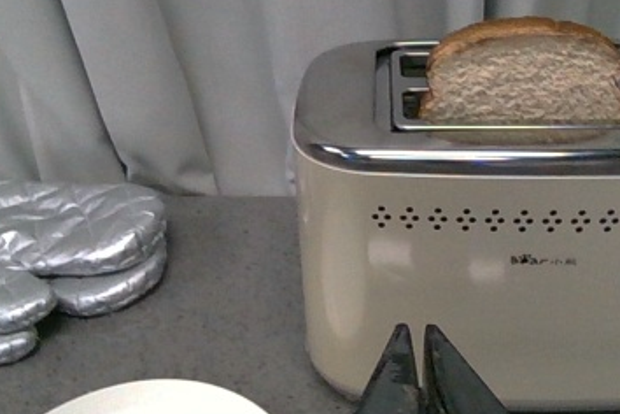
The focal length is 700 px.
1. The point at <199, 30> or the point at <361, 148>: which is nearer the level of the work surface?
point at <199, 30>
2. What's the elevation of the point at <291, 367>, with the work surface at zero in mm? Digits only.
0
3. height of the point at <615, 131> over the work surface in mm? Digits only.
184
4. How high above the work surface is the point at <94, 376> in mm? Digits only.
0
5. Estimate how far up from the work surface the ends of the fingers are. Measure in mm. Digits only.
265
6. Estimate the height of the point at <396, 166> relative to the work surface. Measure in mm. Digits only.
177
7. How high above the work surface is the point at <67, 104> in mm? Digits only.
94
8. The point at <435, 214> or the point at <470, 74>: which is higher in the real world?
point at <470, 74>
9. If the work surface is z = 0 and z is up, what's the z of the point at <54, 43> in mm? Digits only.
149
